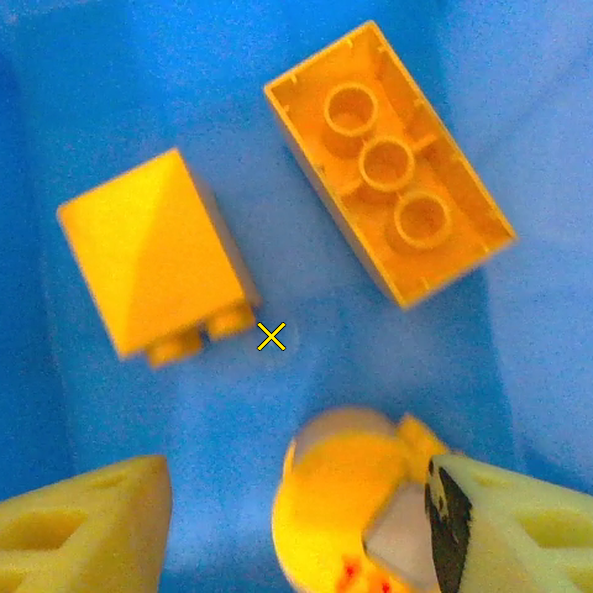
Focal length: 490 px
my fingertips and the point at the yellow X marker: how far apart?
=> Approx. 0.053 m
